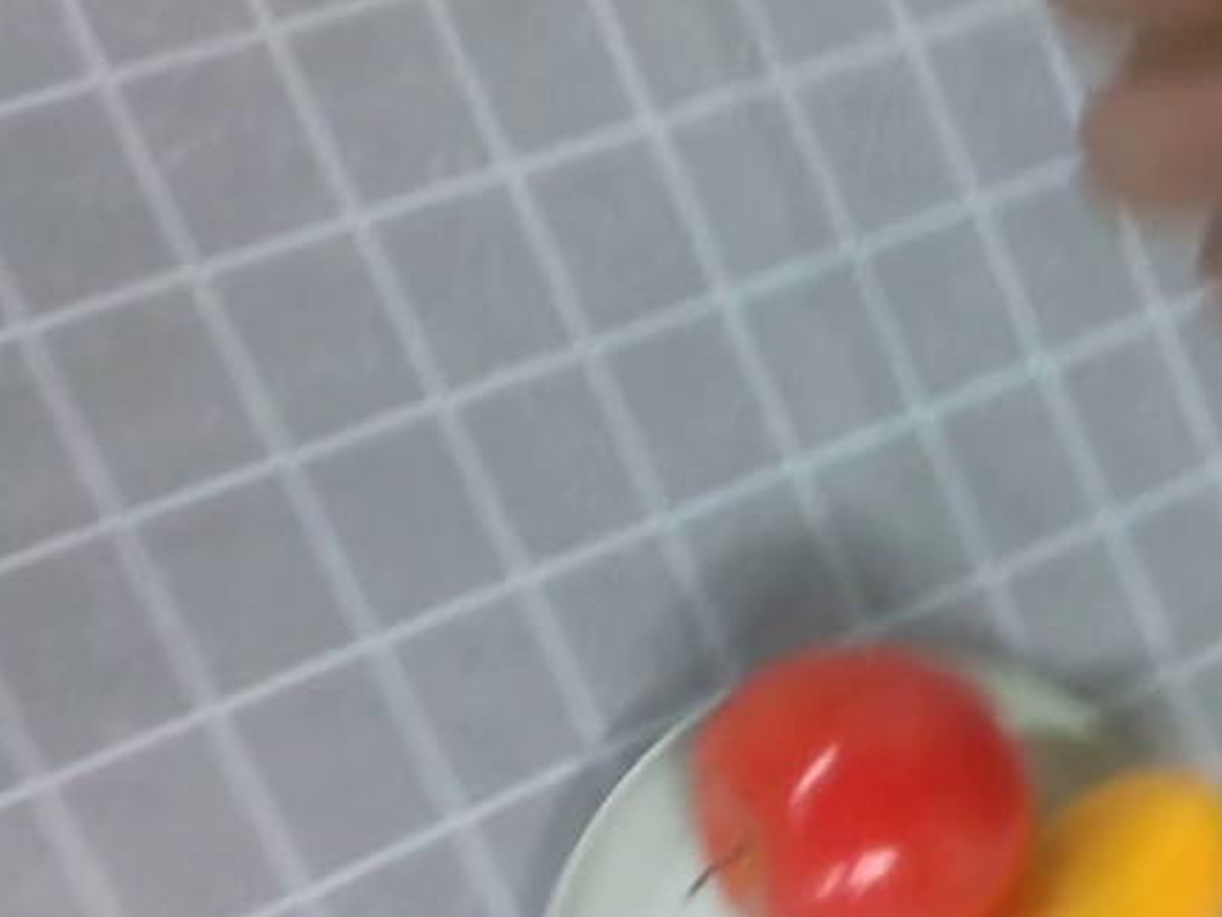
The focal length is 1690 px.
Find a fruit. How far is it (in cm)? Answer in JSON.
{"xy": [856, 777], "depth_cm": 39.0}
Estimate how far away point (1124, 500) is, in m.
0.50
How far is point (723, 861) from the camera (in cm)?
40.3
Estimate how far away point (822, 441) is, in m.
0.47
